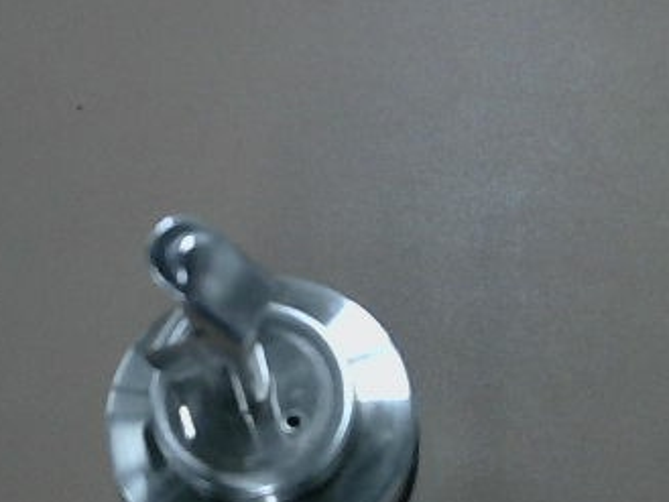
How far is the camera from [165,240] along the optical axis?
0.377 feet

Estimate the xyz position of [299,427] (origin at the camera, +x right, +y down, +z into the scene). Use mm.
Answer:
(-5, 27, 142)

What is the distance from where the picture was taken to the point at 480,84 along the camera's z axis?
0.392 m

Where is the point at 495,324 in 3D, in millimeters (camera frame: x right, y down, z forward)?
(56, 26, 338)

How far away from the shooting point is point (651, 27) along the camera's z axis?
1.317 feet

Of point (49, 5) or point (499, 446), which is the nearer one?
point (499, 446)

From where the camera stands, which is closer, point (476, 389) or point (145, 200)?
point (476, 389)

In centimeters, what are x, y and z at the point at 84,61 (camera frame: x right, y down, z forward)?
(-10.9, -8.3, 40.9)

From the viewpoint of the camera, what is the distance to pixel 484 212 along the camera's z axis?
14.23 inches

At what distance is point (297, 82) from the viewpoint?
15.64 inches

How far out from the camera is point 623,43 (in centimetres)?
39.8

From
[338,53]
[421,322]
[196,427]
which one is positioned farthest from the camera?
[338,53]

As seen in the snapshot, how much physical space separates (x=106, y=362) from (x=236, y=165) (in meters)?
0.096

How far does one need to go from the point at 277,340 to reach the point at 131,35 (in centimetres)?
29.9

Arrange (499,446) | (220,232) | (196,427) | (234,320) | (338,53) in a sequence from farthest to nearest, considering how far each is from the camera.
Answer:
(338,53)
(220,232)
(499,446)
(196,427)
(234,320)

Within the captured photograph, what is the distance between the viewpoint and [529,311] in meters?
0.340

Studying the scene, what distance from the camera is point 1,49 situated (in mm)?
415

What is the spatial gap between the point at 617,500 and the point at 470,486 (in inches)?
1.77

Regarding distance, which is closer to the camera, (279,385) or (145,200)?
(279,385)

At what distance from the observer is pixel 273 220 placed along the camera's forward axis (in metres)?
0.364

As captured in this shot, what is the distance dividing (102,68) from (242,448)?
0.987ft

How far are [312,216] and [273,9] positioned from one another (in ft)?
0.355

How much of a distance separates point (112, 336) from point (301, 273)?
2.93 inches
